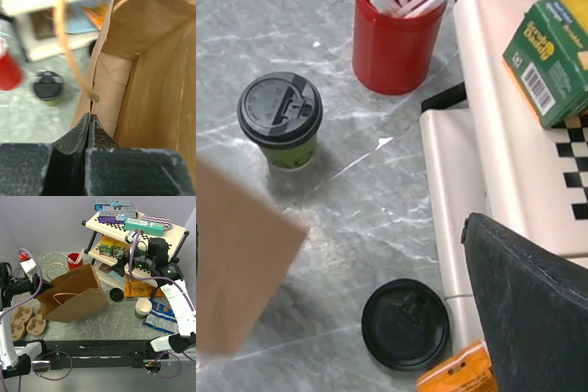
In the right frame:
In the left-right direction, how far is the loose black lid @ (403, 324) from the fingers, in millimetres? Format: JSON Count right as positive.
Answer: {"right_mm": 65}
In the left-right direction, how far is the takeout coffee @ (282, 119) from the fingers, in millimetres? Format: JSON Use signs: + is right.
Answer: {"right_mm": -65}
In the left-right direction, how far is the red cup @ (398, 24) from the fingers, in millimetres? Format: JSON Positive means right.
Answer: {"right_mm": 57}
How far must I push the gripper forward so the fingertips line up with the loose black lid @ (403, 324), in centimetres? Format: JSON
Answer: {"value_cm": 10.5}
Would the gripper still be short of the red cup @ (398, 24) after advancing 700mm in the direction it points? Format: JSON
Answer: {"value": false}
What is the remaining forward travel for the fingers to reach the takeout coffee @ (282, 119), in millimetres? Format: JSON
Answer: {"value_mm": 262}
